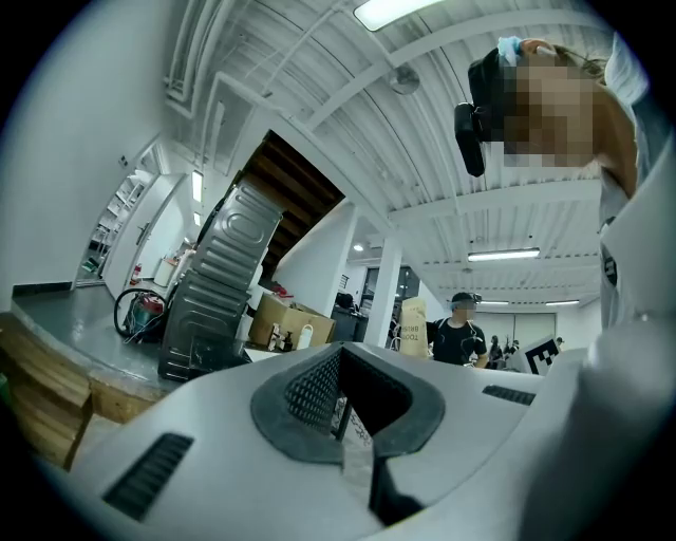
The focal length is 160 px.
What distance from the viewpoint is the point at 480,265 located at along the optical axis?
279.3 cm

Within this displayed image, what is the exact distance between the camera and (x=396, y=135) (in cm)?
129.6

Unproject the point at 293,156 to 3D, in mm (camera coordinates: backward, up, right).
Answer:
(-1686, 1367, -568)

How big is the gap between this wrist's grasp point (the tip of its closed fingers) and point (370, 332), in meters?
2.309

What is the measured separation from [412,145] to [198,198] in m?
4.037

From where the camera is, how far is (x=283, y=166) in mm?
1783

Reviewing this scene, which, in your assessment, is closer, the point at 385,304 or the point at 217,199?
the point at 385,304

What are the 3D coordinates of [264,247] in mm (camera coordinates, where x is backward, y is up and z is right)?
(-1301, 176, -648)

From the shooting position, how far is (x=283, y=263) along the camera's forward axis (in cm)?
299.6

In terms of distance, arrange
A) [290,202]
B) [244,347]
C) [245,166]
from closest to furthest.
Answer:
1. [244,347]
2. [245,166]
3. [290,202]

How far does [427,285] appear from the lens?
4199mm

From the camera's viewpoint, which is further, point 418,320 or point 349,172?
point 349,172

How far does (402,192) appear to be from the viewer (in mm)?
2015

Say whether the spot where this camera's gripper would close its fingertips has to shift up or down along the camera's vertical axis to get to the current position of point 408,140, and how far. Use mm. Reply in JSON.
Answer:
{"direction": "up", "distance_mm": 1376}

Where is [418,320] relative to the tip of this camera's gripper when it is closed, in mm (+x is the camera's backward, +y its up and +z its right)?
(-88, -18, 100)

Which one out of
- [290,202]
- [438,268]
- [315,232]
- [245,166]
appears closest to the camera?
[245,166]

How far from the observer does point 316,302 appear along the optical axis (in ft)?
6.077

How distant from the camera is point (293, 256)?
283.2 centimetres

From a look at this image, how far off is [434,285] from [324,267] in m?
4.006

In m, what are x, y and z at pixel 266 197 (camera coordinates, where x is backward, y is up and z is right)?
(-1.304, 0.645, -0.659)

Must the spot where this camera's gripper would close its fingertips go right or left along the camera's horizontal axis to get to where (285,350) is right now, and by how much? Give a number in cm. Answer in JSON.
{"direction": "left", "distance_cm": 39.7}

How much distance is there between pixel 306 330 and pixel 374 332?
130.3 cm

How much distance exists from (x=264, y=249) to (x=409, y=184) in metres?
1.901

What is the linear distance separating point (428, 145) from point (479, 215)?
135.7 cm

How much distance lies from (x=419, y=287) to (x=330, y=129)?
183.05 inches

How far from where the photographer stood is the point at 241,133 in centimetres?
132.8

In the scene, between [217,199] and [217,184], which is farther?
[217,199]
